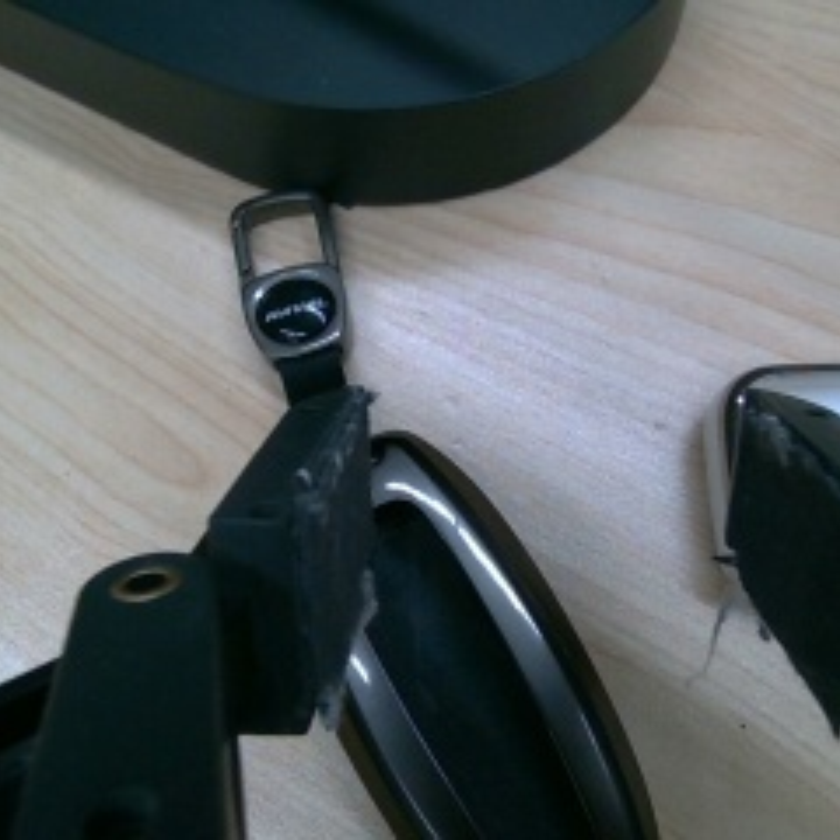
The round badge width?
About 1.5cm

